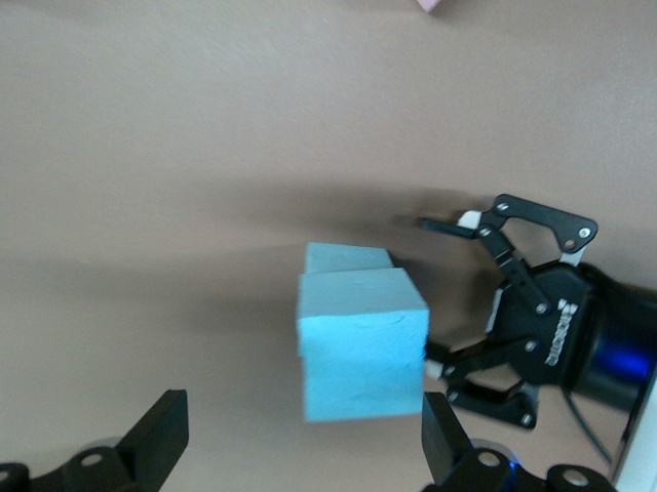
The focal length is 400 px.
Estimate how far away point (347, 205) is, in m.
0.291
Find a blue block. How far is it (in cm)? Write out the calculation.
Position in the image: (324, 256)
Edge pixels: (306, 257), (389, 257)
Apparent size = 389 - 306 = 83 px
Real size ~ 6.0 cm
Depth = focal length * real size / apparent size = 400 * 6.0 / 83 = 28.9 cm
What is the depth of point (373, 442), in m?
0.362
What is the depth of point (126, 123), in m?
0.265
